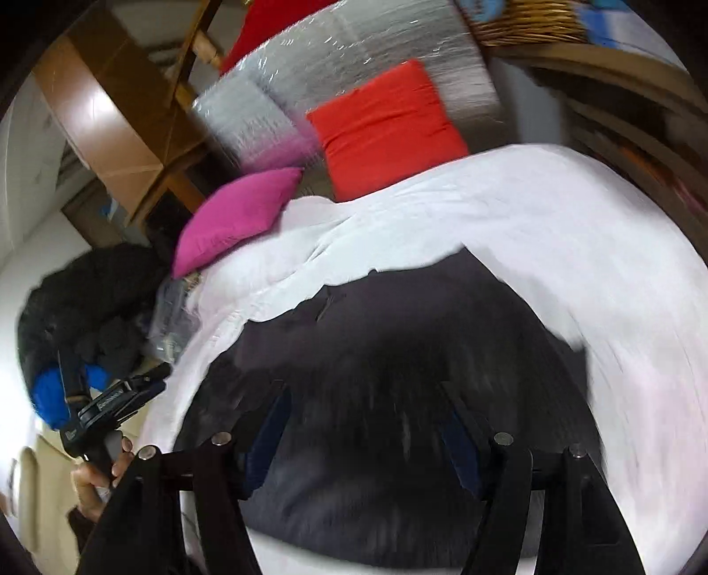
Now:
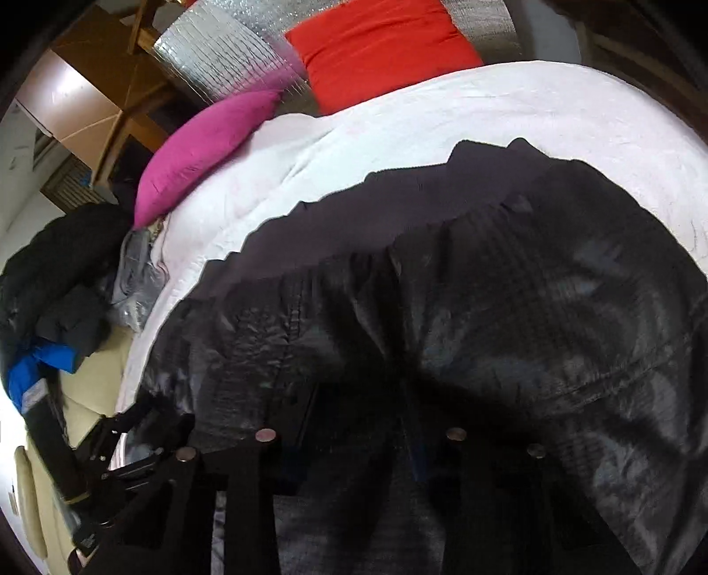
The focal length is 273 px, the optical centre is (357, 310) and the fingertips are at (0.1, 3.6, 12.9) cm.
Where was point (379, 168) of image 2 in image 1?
[379, 266]
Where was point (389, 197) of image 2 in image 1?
[386, 289]
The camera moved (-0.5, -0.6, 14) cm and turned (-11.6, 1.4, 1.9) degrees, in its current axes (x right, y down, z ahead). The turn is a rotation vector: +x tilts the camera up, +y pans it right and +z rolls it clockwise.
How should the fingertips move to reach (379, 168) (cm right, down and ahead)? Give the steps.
In image 1: (379, 266)
Lens distortion: too large to triangulate
Depth ≈ 27.5 cm
Right of the camera ≈ 2.5 cm
Down from the camera ≈ -15.9 cm
Offset = (right, down, depth) - fingertips = (2.5, -15.9, 27.5) - (0.1, 3.6, 12.9) = (2.4, -19.5, 14.6) cm
Would closing now pinch that exact spot? no
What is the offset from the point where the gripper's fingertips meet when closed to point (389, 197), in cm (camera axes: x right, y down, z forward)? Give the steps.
In image 1: (386, 289)
Lens distortion: too large to triangulate
Depth ≈ 19.2 cm
Right of the camera ≈ 2.4 cm
Down from the camera ≈ -8.5 cm
Offset = (right, down, depth) - fingertips = (2.4, -8.5, 19.2) - (0.1, 3.6, 12.9) = (2.3, -12.1, 6.3) cm
Would closing now pinch that exact spot? no
